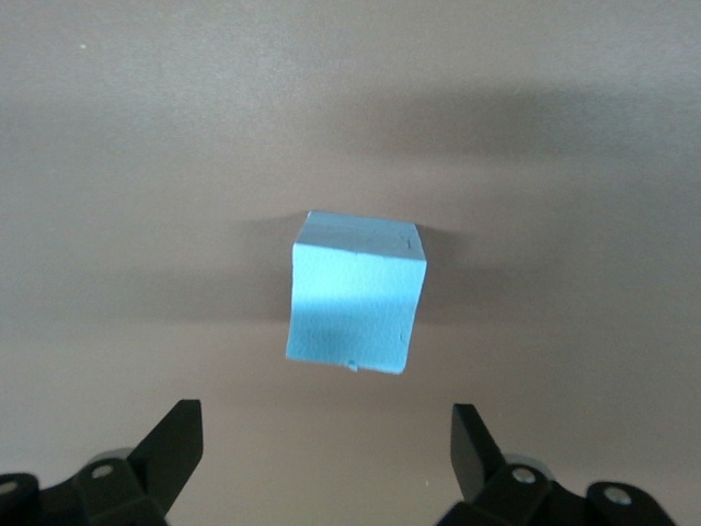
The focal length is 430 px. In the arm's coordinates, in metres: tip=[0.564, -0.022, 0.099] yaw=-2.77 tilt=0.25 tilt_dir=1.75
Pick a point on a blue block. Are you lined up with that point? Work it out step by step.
Blue block: pixel (357, 294)
Going straight down, the gripper lands at: (344, 315)
Offset right in the picture ≈ 0.012 m
Offset up in the picture ≈ 0.042 m
Picture right, in the arm's axes = (cos(yaw), sin(yaw)) = (cos(-2.77), sin(-2.77)) = (-0.932, -0.363)
Picture up, in the arm's axes = (-sin(yaw), cos(yaw)) = (0.363, -0.932)
Move = offset right × picture right + offset up × picture up = 0.012 × (-0.932, -0.363) + 0.042 × (0.363, -0.932) = (0.004, -0.044) m
New position = tip + move = (0.564, -0.022) + (0.004, -0.044) = (0.568, -0.066) m
Length of the move = √(0.004² + (-0.044)²) = 0.044 m
Lined up (within 0.02 m)? 0.044 ≥ 0.02, so no
